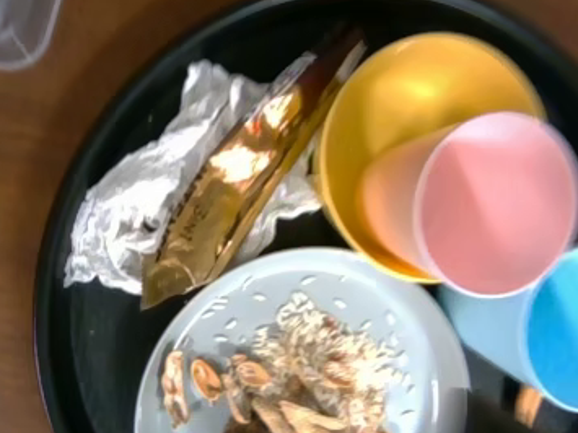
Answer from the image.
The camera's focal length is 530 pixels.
> A person facing the same way as the camera: which side of the gold-brown wrapper located at (258, 152) is the pink cup on for them, left or right?
Right
> From the camera's view, which side of the pink cup faces away from the white wrapper located at (131, 201), right or left, so a sideways reach there won't hit the white wrapper located at (131, 201)?
Right
> To push the gold-brown wrapper located at (258, 152) away from the white wrapper located at (131, 201), should I put my hand on the left or right side of the gold-brown wrapper located at (258, 152), as seen from the camera?
Left
